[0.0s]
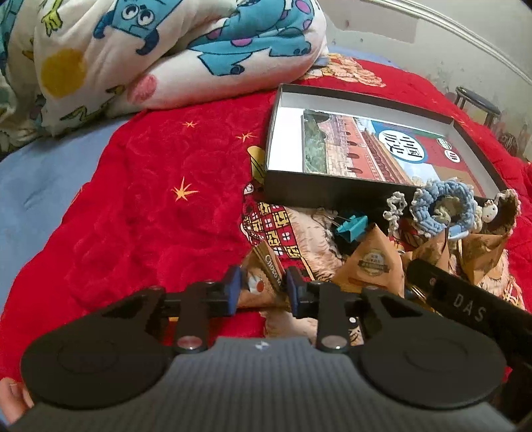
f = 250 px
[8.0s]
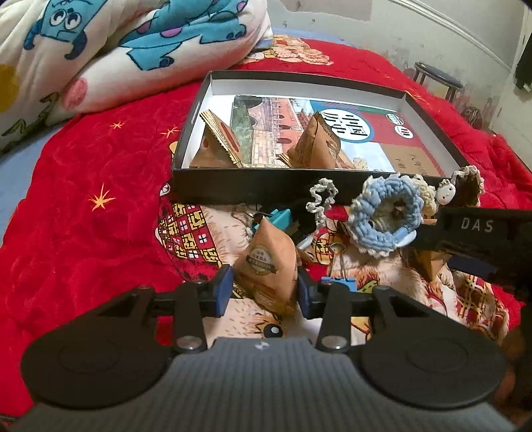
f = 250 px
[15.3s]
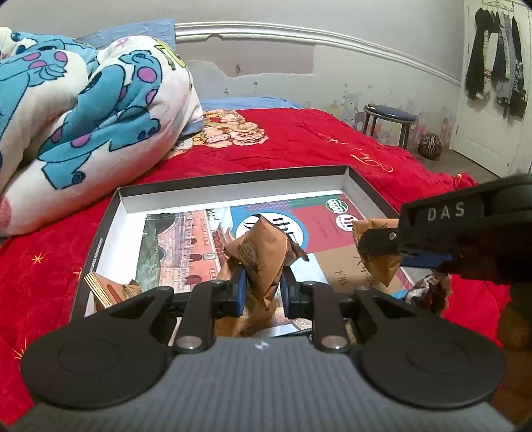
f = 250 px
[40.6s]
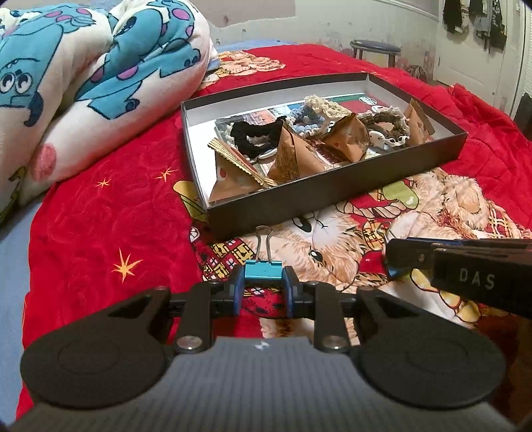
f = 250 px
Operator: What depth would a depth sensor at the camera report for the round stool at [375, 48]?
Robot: about 1029 mm
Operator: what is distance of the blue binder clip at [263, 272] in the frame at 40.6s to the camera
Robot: about 138 mm
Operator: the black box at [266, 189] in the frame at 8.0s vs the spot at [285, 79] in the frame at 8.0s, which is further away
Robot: the spot at [285, 79] in the frame at 8.0s
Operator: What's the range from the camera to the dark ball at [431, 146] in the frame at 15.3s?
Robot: about 1805 mm
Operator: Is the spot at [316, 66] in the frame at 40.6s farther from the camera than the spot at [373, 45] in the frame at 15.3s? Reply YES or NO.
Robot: NO
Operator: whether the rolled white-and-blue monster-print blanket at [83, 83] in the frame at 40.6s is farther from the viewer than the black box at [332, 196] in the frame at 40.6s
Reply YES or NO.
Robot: YES
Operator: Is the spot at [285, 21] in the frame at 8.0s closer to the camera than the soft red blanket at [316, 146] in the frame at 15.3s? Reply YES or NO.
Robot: NO
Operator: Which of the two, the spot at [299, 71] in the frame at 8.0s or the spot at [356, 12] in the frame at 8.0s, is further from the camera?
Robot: the spot at [356, 12] in the frame at 8.0s
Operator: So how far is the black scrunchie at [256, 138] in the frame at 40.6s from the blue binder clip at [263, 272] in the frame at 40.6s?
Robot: about 175 mm
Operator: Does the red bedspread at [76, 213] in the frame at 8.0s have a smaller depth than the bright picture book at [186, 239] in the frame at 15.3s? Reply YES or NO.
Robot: YES
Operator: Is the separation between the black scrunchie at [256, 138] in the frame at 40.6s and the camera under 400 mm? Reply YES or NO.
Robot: YES
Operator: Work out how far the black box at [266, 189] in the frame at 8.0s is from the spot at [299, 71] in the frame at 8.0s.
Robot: about 366 mm
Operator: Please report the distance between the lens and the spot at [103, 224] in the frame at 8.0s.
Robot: about 181 mm
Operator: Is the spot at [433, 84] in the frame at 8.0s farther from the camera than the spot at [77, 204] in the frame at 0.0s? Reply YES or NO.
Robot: YES
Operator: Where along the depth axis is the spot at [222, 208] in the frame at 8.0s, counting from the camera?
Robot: about 209 mm
